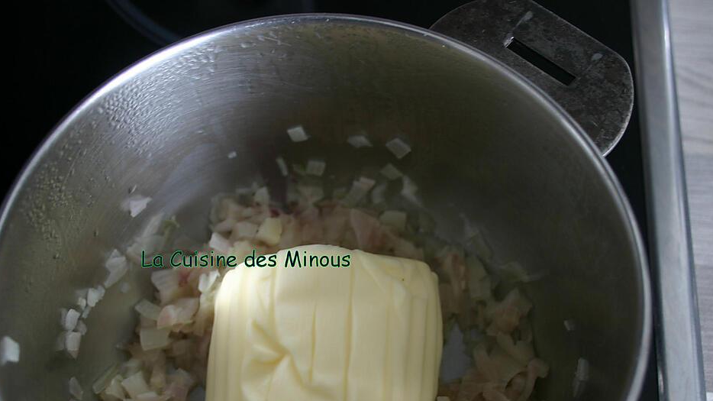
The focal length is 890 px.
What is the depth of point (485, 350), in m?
0.28
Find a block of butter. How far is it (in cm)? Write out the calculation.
Location: (321, 354)
Edges: (206, 400), (439, 308)
Span in the image = √((439 − 206)² + (400 − 308)²) = 251 px
Actual span ≈ 7.0 cm
Depth = focal length × actual span ÷ span in the image = 890 × 7.0 ÷ 251 = 24.8 cm
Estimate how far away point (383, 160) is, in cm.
29.1
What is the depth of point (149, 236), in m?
0.28
